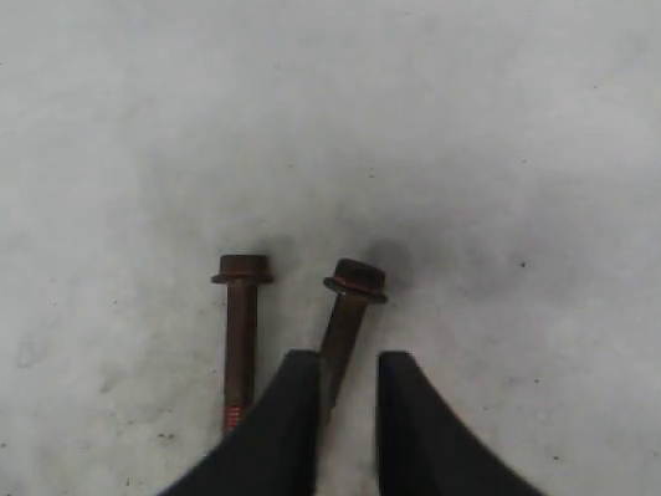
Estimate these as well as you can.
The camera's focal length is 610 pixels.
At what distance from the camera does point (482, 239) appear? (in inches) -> The depth is 7.4 inches.
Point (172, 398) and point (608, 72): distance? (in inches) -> 6.9 inches
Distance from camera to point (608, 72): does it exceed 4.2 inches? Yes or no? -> Yes
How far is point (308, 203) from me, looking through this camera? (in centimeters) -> Point (308, 203) sits about 20.6 centimeters away.
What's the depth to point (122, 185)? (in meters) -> I'd say 0.230 meters.
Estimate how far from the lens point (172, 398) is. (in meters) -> Looks like 0.215 meters.
